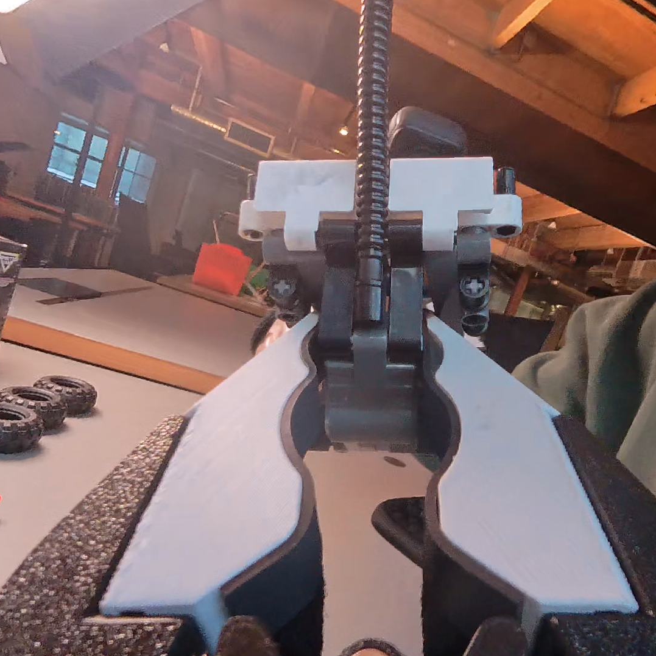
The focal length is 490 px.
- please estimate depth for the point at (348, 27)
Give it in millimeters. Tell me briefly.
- From the viewpoint of this photo, the point at (348, 27) is 3923 mm away.
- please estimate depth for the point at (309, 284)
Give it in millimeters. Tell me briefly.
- From the viewpoint of this photo, the point at (309, 284) is 127 mm away.
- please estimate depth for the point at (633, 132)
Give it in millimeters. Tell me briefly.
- From the viewpoint of this photo, the point at (633, 132) is 3992 mm away.
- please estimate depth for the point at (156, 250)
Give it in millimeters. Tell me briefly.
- From the viewpoint of this photo, the point at (156, 250) is 4807 mm away.
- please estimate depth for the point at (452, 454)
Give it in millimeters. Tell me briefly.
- From the viewpoint of this photo, the point at (452, 454) is 86 mm away.
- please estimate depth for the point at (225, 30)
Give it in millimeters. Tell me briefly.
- From the viewpoint of this photo, the point at (225, 30) is 4218 mm away.
